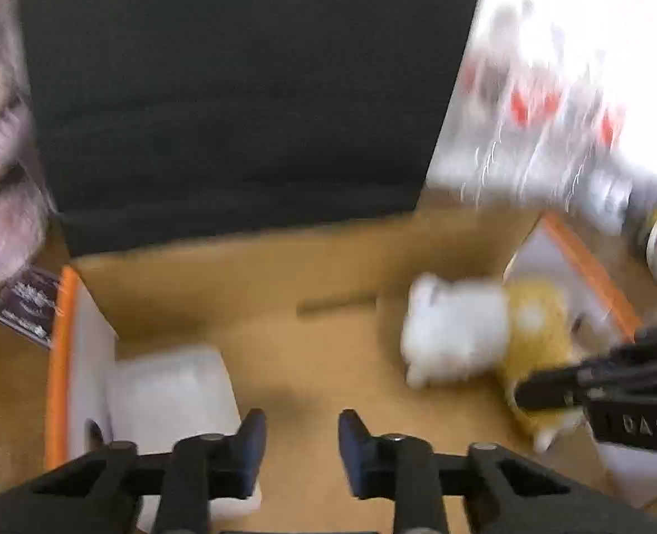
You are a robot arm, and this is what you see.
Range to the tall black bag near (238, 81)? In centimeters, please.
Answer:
21.2 centimeters
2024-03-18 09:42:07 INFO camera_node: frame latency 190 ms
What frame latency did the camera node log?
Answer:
The camera node logged a frame latency of 190 ms.
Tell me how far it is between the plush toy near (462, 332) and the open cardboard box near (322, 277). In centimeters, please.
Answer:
9.3 centimeters
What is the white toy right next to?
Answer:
It's right next to a yellow toy with white on it.
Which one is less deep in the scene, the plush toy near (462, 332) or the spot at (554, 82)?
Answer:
the plush toy near (462, 332)
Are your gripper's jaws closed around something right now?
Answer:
No, they're open and empty.
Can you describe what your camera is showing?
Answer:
My black gripper jaws are over an open cardboard box holding a white object and white and yellow soft-looking toys, with a large black item and clear plastic packaging behind it.
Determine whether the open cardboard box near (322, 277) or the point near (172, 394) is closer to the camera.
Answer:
the point near (172, 394)
